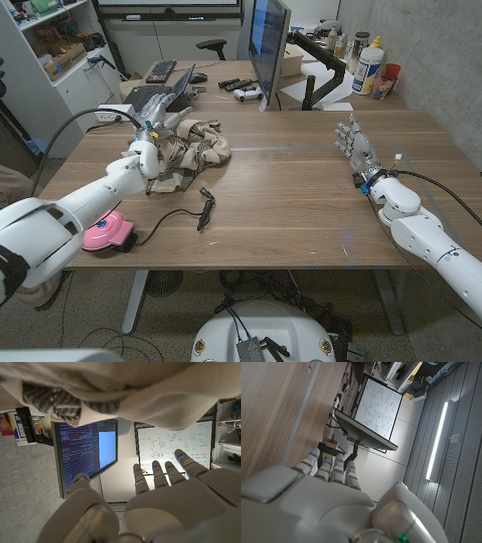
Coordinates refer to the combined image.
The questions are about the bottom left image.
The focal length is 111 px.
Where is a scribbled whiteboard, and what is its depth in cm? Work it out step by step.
Pixel: (172, 442)
Endpoints: (139, 453), (210, 445)
Size in the image = √((210 − 139)² + (453 − 445)²) = 71 px
Physical size ≈ 114.8 cm
Distance = focal length × physical size ÷ size in the image = 111 × 114.8 ÷ 71 = 179.5 cm
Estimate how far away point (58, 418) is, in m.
0.136
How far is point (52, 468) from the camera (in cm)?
126.7
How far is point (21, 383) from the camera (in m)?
0.112
